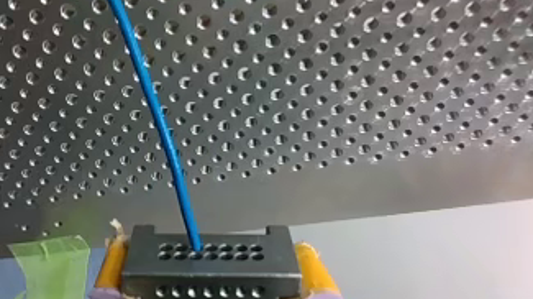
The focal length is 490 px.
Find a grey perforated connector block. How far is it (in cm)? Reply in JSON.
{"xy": [243, 271], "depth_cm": 10.9}
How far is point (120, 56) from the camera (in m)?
0.32
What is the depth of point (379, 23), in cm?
30.4
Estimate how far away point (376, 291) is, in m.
0.53
